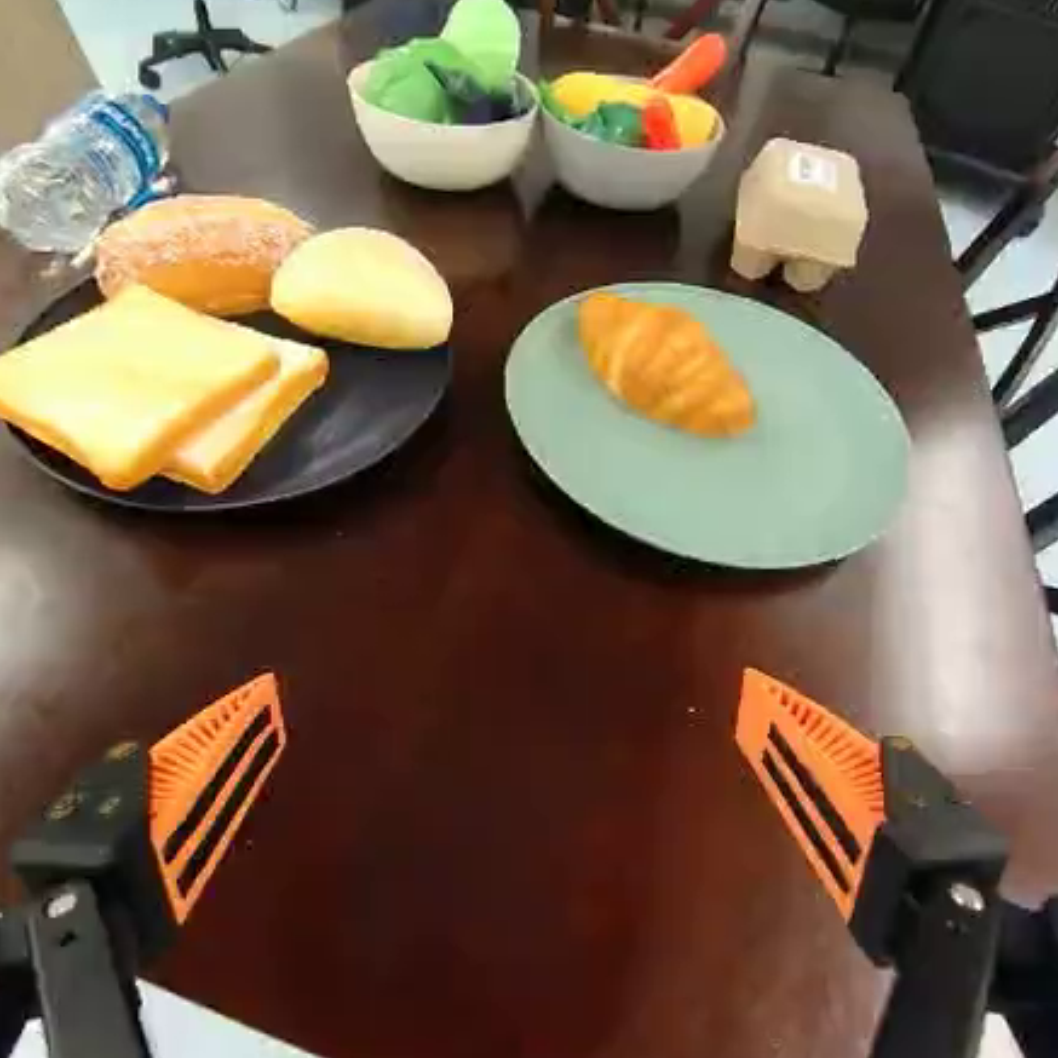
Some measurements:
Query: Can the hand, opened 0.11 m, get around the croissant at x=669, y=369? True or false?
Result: true
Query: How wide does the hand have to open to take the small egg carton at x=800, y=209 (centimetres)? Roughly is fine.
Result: roughly 10 cm
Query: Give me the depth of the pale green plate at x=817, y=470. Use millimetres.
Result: roughly 354 mm
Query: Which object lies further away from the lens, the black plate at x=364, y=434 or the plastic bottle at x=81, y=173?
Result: the plastic bottle
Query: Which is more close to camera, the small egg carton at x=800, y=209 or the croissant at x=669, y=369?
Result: the croissant
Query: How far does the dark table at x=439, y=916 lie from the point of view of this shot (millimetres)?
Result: roughly 212 mm
